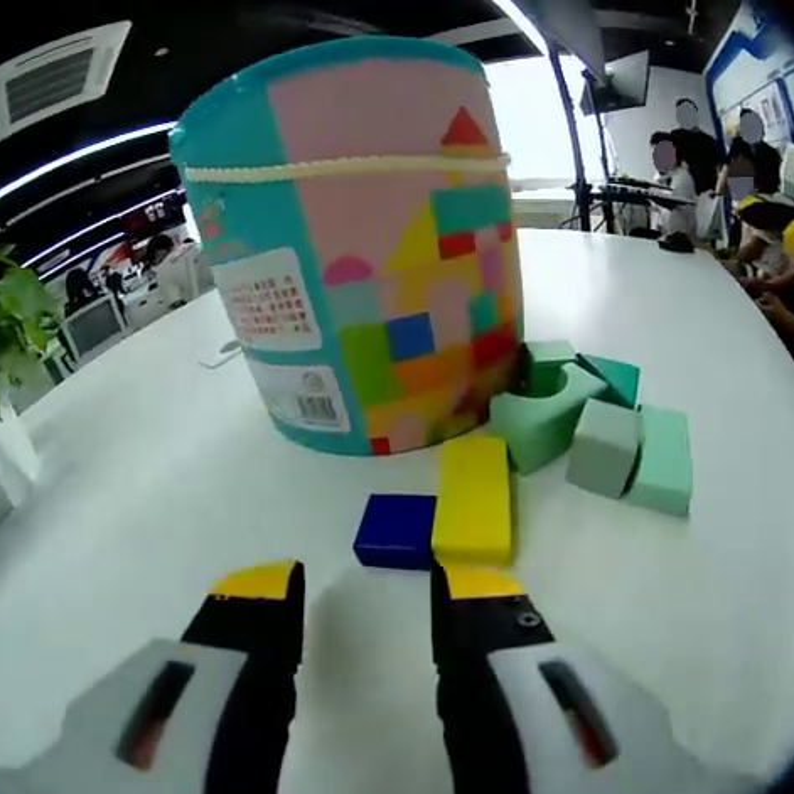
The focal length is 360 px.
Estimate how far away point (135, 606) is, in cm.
13.5
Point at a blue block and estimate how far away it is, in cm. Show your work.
Location: (393, 531)
Endpoints: (359, 528), (430, 533)
Apparent size = √((430 - 359)² + (533 - 528)²) = 71 px
True size ≈ 2.8 cm
Distance = focal length × true size / apparent size = 360 × 2.8 / 71 = 14.2 cm
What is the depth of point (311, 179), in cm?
11.4
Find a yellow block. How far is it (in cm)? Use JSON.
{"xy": [472, 496], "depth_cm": 13.6}
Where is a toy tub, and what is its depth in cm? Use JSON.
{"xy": [361, 252], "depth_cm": 13.1}
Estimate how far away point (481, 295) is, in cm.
15.3
